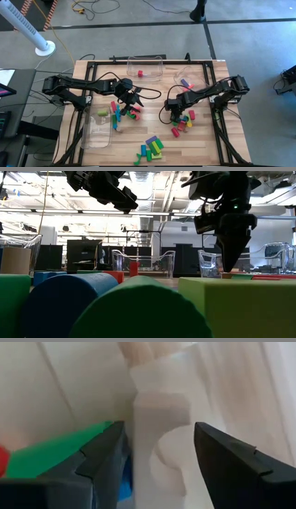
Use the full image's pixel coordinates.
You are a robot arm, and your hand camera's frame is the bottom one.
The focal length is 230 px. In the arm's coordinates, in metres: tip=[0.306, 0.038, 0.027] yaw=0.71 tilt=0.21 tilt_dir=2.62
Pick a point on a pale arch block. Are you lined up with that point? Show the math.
Pale arch block: at (164, 440)
Spot straight below the gripper: (161, 426)
Error right in the image ~ 0.001 m
Error up in the image ~ -0.008 m
Image right, in the arm's axes = (cos(yaw), sin(yaw)) = (cos(0.71), sin(0.71)) = (0.758, 0.652)
Image up, in the arm's axes = (-sin(yaw), cos(yaw)) = (-0.652, 0.758)
Move = error right * image right + error up * image up = 0.001 * (0.758, 0.652) + (-0.008) * (-0.652, 0.758) = (0.006, -0.005) m
New position = tip + move = (0.306, 0.038) + (0.006, -0.005) = (0.312, 0.033) m
Length of the move = sqrt(0.006**2 + (-0.005)**2) = 0.008 m
Lined up (within 0.02 m)? 0.008 < 0.02, so yes
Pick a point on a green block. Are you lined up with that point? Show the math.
Green block: at (56, 452)
Spot straight below the gripper: (161, 426)
Error right in the image ~ -0.058 m
Error up in the image ~ -0.016 m
Image right, in the arm's axes = (cos(yaw), sin(yaw)) = (cos(0.71), sin(0.71)) = (0.758, 0.652)
Image up, in the arm's axes = (-sin(yaw), cos(yaw)) = (-0.652, 0.758)
Move = error right * image right + error up * image up = -0.058 * (0.758, 0.652) + (-0.016) * (-0.652, 0.758) = (-0.034, -0.050) m
New position = tip + move = (0.306, 0.038) + (-0.034, -0.050) = (0.272, -0.012) m
Length of the move = sqrt((-0.034)**2 + (-0.050)**2) = 0.060 m
Lined up (within 0.02 m)? 0.060 >= 0.02, so no
